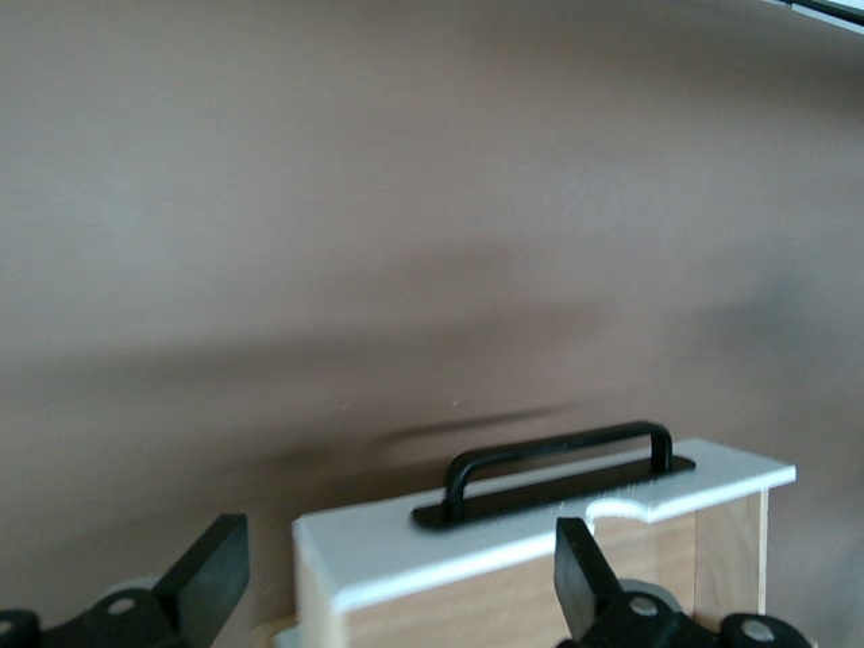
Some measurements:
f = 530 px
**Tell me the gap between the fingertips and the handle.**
around 6.2 in

